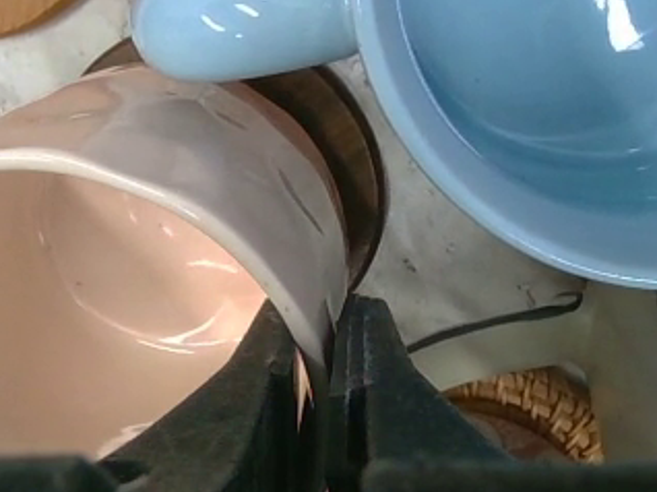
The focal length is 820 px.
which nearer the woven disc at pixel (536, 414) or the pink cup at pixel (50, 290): The pink cup.
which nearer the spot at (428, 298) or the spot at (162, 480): The spot at (162, 480).
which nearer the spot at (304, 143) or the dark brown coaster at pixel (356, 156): The spot at (304, 143).
